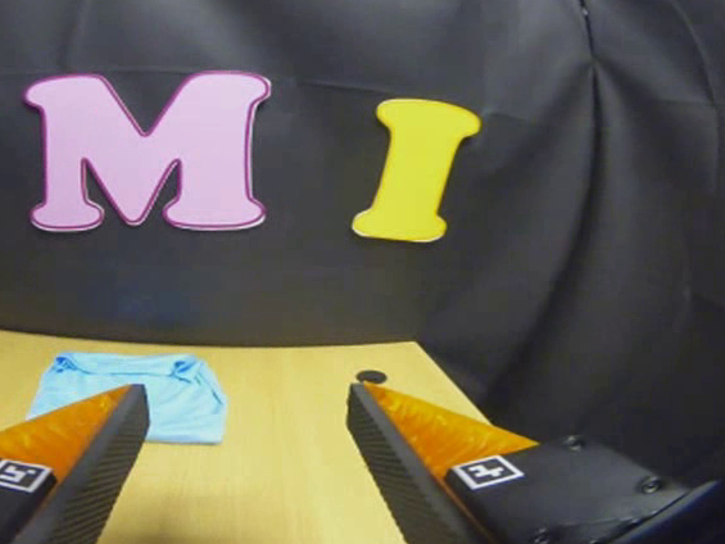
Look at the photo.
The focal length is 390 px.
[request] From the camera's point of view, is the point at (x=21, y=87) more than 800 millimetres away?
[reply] No
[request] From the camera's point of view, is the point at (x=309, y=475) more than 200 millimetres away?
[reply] Yes
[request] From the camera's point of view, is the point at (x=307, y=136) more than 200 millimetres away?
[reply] Yes
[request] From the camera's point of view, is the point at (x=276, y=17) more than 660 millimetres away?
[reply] No
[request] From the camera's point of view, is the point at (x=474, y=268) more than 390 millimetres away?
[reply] Yes
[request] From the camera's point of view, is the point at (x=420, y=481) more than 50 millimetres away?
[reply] Yes
